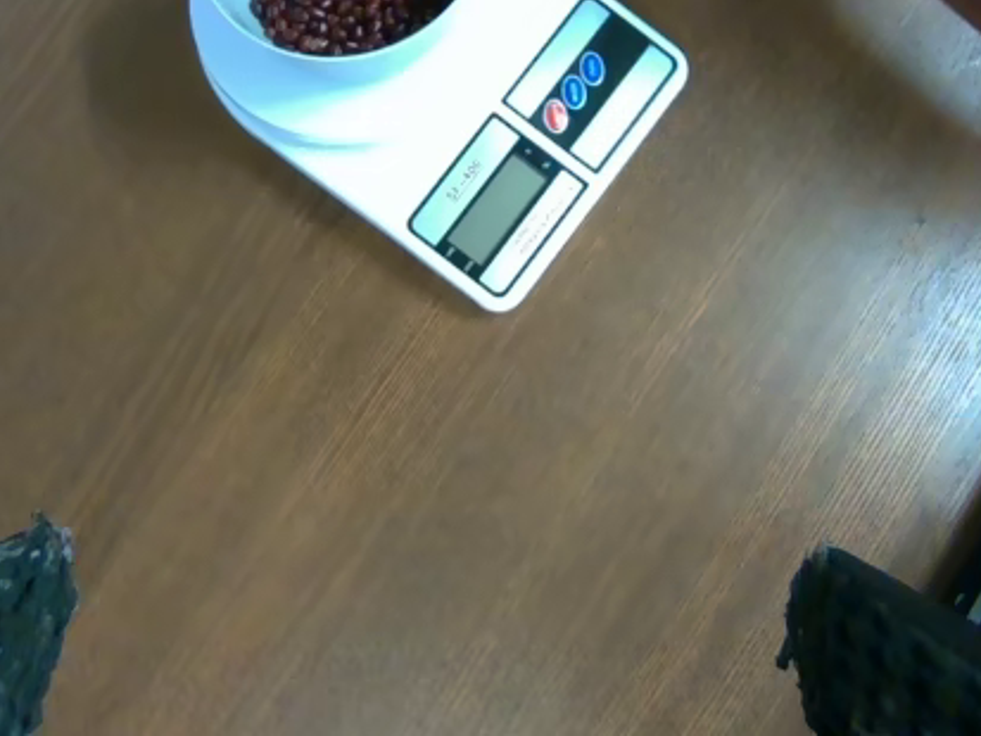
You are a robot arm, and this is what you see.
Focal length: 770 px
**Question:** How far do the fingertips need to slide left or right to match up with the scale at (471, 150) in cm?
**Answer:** 1.3 centimetres right.

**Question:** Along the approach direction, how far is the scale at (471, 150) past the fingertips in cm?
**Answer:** 27.9 centimetres.

